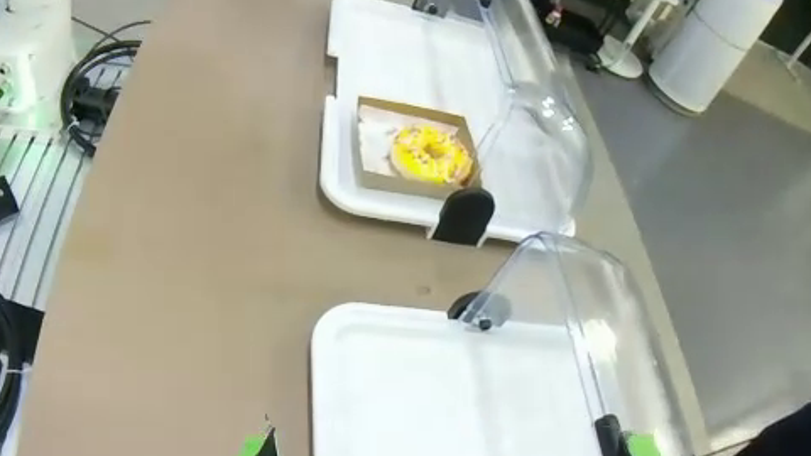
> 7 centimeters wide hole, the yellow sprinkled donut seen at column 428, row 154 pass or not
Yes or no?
no
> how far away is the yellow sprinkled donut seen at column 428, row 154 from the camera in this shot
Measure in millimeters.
688
